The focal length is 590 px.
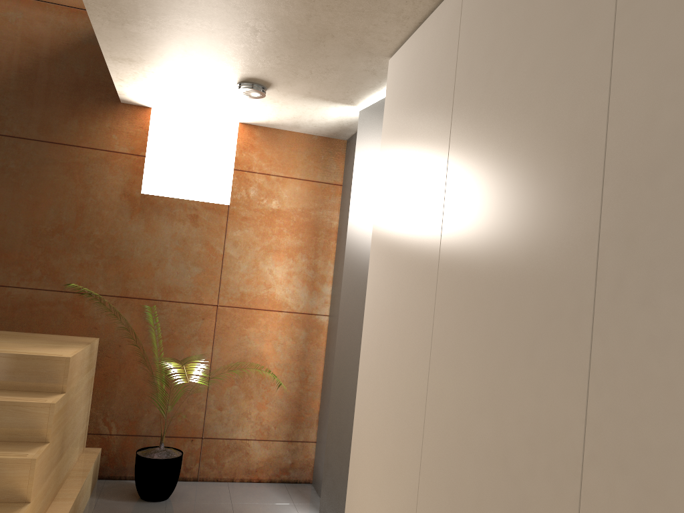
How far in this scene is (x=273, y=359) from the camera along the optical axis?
424cm

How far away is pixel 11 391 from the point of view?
9.49ft

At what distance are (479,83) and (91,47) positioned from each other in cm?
315

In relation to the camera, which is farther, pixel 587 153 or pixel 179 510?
pixel 179 510

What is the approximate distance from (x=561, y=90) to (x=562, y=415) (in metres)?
0.75

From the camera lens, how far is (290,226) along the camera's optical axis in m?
4.30

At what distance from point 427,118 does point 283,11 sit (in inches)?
31.1

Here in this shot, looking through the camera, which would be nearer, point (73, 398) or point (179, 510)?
point (73, 398)

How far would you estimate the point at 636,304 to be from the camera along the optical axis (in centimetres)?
110

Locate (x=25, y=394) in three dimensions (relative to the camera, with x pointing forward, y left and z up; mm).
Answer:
(2852, 1523, -664)

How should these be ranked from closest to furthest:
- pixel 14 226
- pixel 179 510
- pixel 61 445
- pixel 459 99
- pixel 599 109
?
pixel 599 109
pixel 459 99
pixel 61 445
pixel 179 510
pixel 14 226

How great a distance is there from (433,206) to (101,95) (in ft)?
9.45

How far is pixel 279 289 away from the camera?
4.27 m

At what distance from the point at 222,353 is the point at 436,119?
2595 millimetres

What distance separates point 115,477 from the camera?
3942 mm

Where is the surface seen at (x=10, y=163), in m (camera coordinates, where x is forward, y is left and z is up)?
(3.85, 2.16, 0.60)

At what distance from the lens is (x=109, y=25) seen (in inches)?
110

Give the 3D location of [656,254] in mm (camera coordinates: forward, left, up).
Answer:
(1065, -566, 3)

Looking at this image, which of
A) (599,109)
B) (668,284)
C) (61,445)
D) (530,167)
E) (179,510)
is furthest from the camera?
(179,510)

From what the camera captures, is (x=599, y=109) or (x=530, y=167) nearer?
(x=599, y=109)

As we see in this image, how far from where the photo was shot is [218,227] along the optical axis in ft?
13.7

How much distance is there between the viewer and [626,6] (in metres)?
1.22

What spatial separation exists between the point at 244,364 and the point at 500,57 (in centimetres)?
302
